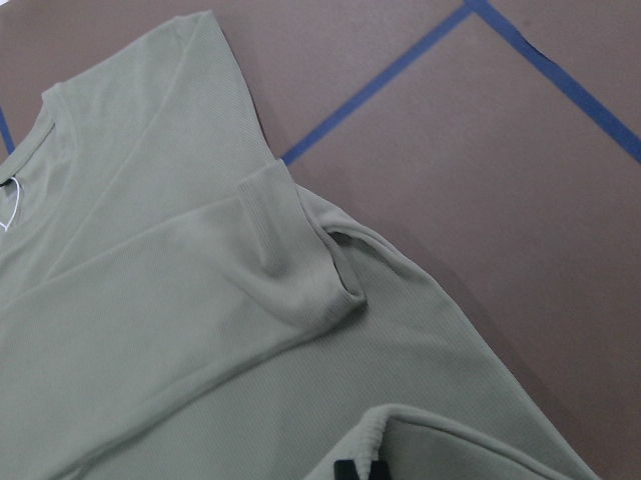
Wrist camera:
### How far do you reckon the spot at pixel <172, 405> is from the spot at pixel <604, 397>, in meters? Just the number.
0.270

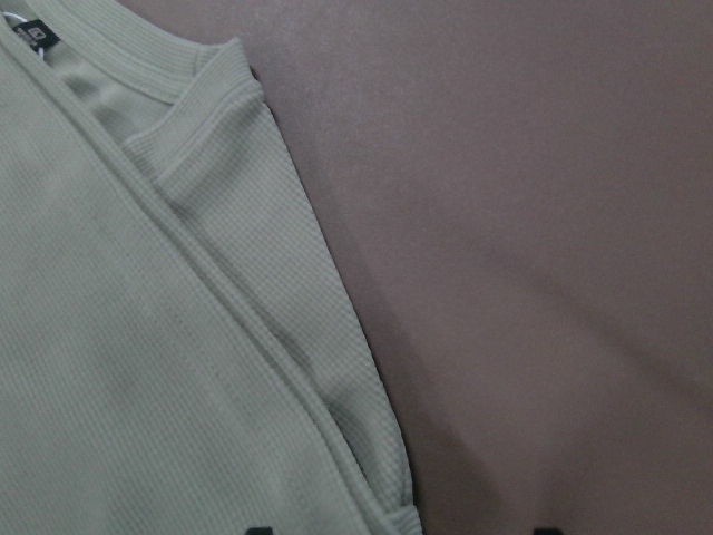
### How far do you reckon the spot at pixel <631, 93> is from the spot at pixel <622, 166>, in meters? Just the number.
0.026

